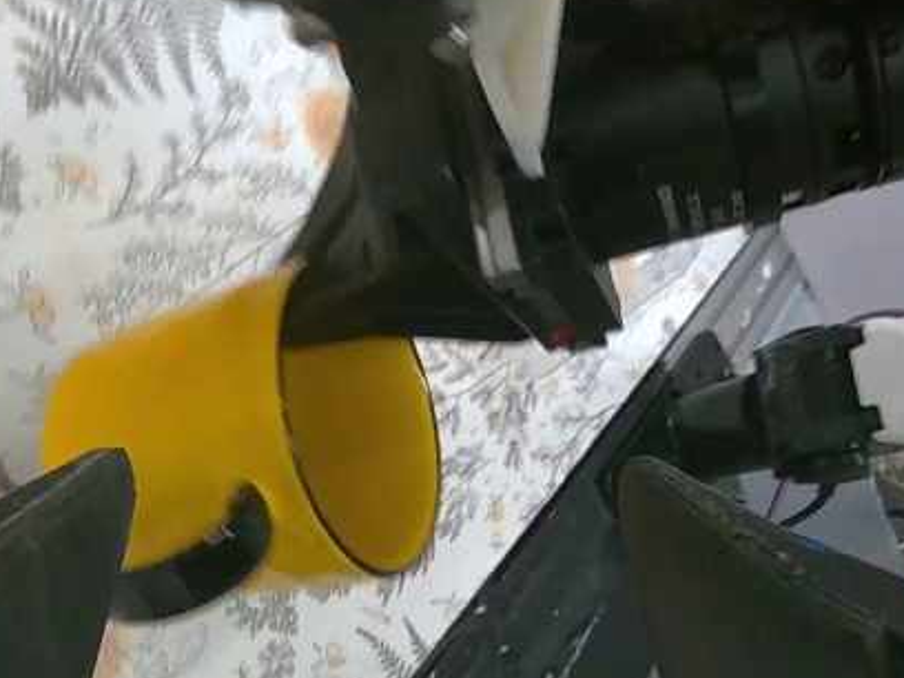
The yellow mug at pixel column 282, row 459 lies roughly 48 mm from the fingertips.
